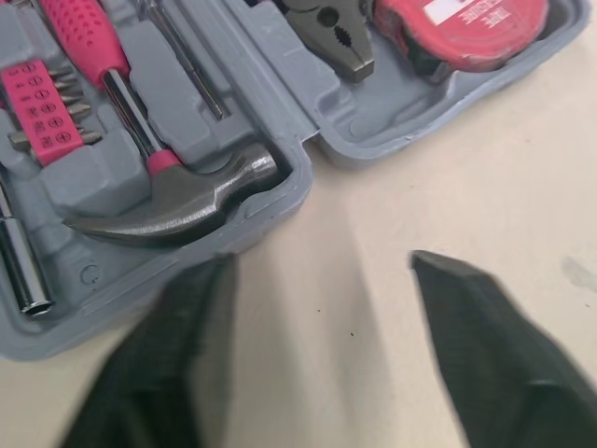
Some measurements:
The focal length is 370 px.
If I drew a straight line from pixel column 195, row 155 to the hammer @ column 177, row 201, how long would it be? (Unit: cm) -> 2.1 centimetres.
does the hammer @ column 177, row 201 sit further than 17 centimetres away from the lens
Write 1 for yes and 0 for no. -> 0
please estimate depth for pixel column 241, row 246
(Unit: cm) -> 13.3 centimetres.
